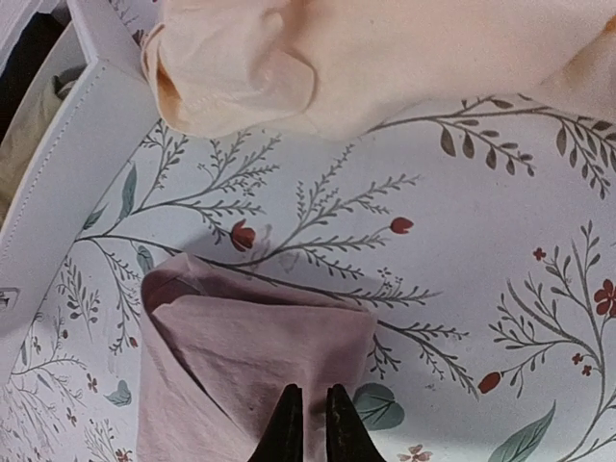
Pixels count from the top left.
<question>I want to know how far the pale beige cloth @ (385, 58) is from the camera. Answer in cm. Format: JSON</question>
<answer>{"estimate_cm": 8.2}</answer>
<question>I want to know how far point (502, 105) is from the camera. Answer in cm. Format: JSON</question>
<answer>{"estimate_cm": 9.4}</answer>
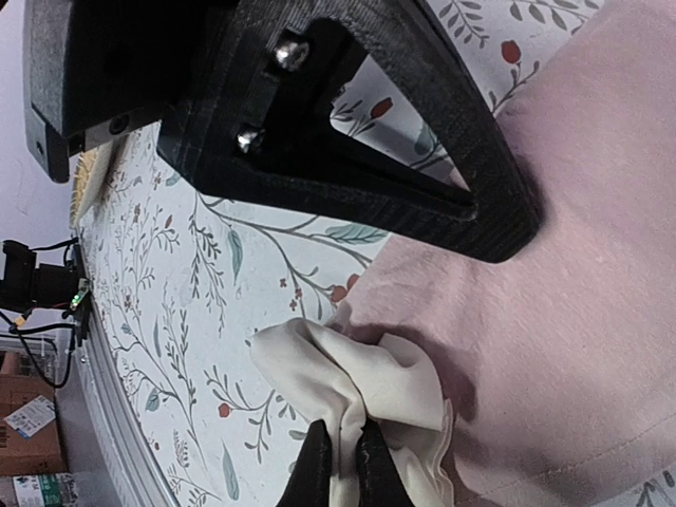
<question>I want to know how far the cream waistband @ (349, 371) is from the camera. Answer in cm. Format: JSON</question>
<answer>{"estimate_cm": 8.9}</answer>
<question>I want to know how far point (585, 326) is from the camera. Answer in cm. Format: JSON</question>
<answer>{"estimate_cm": 6.5}</answer>
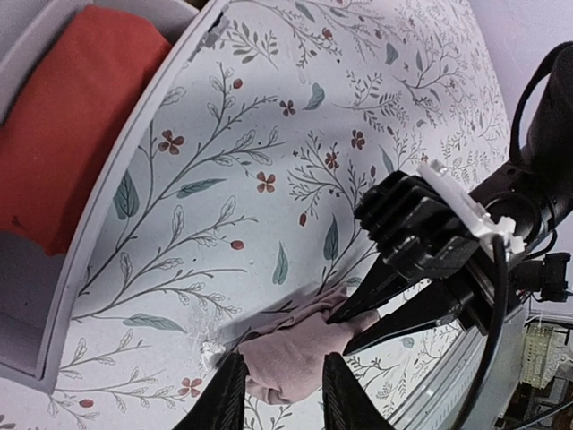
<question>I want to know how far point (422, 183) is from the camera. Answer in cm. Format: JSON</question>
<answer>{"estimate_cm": 9.0}</answer>
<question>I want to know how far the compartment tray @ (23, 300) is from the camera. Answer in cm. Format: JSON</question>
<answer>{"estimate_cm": 10.4}</answer>
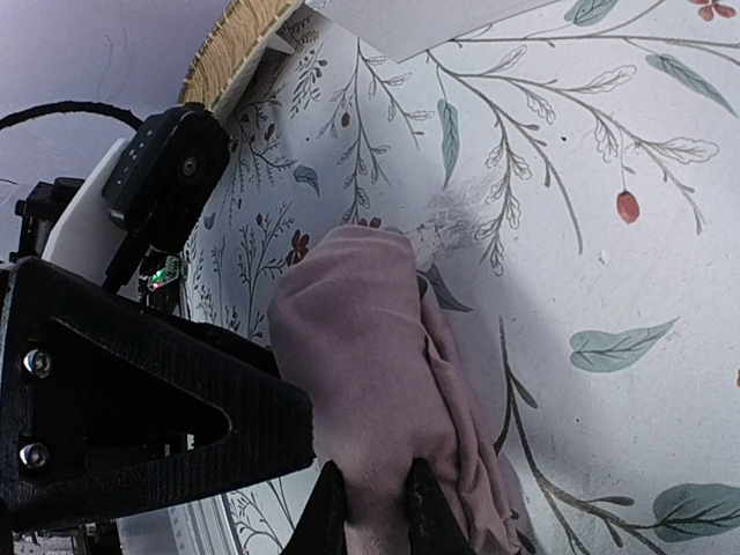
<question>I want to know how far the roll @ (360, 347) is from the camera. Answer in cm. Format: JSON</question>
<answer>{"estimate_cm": 9.8}</answer>
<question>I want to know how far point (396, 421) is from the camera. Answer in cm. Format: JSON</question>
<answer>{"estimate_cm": 8.8}</answer>
